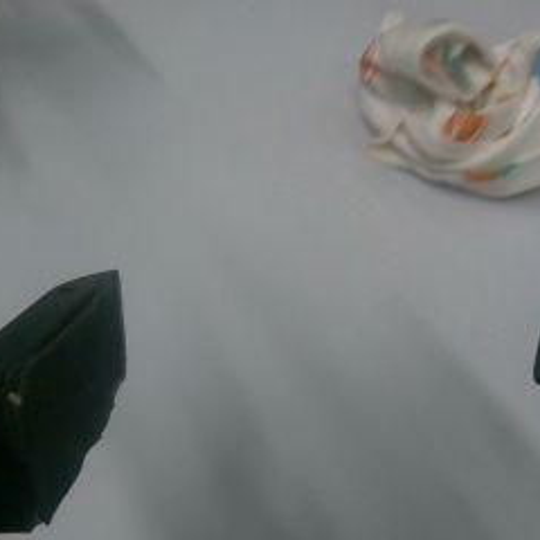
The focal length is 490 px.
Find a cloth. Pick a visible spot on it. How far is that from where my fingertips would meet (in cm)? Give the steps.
Where the fingertips would meet: at (319, 298), depth ≈ 11.2 cm
Cloth: at (478, 102), depth ≈ 23.6 cm
Ahead = object depth - fingertip depth = 23.6 - 11.2 = 12.4 cm
Right of the fingertips ≈ 8.7 cm
Down from the fingertips ≈ -8.8 cm
Straight-line distance = √(ahead² + right² + down²) = √(12.4² + 8.7² + (-8.8)²) = 17.5 cm
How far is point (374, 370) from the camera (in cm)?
18.6
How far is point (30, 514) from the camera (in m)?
0.064
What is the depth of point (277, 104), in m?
0.286
